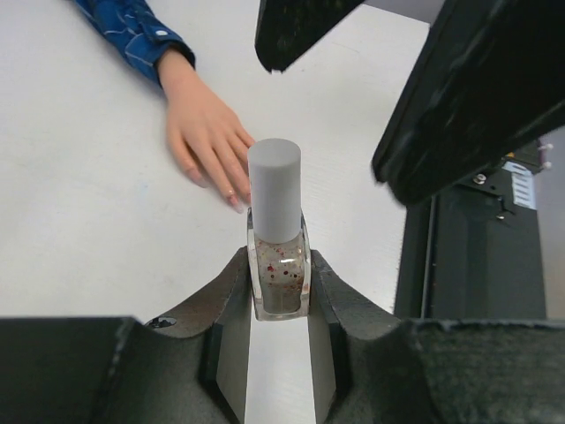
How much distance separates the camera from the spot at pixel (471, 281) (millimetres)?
386 mm.
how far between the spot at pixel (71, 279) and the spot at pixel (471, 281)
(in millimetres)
420 mm.
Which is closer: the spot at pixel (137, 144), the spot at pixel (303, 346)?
The spot at pixel (303, 346).
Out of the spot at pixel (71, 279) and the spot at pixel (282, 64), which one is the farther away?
The spot at pixel (71, 279).
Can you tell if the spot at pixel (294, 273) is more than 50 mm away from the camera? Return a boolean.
True
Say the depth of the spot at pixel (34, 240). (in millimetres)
346 mm.
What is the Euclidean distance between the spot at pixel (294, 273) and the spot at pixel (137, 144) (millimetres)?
366 mm.
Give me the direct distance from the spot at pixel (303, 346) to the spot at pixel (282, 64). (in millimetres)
283 mm.
